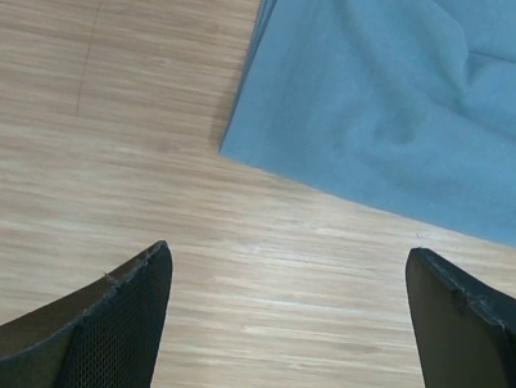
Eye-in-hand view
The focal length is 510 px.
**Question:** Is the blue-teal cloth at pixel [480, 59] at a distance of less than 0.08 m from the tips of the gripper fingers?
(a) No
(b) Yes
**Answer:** a

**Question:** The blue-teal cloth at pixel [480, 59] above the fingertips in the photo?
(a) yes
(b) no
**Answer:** a

